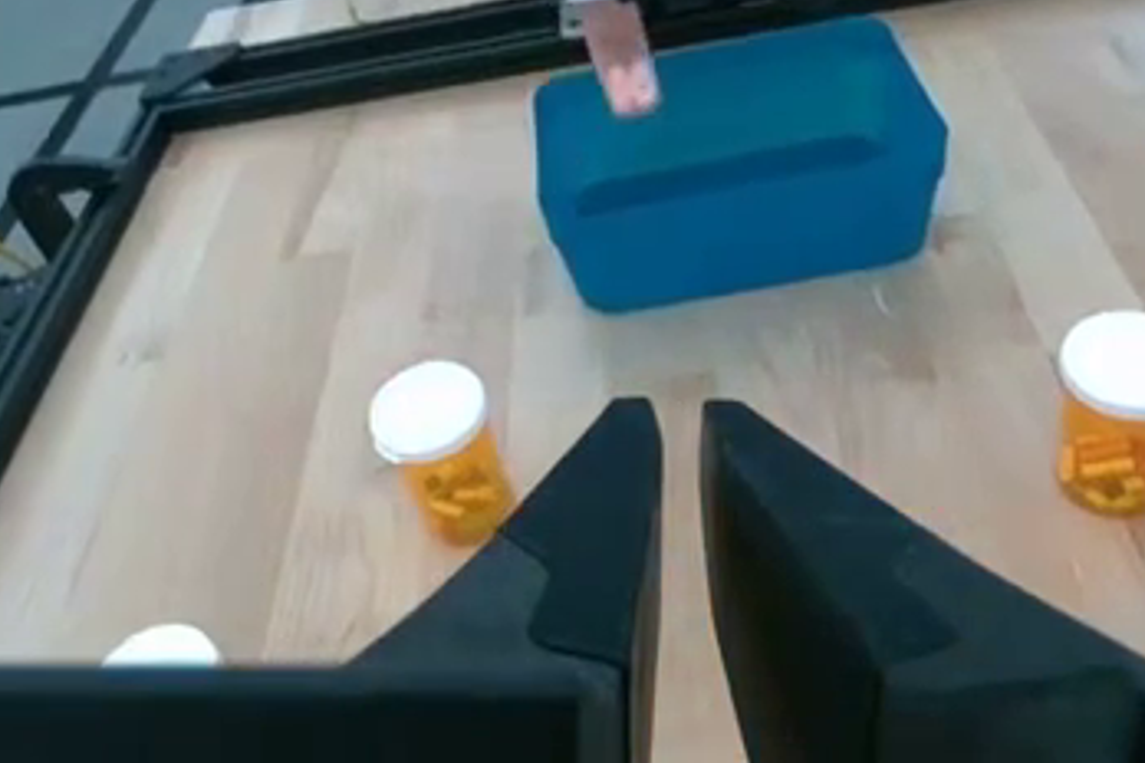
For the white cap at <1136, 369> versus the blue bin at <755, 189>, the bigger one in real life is the blue bin.
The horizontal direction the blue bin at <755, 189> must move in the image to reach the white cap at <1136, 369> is right.
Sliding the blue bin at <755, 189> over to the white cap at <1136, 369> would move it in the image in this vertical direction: down.
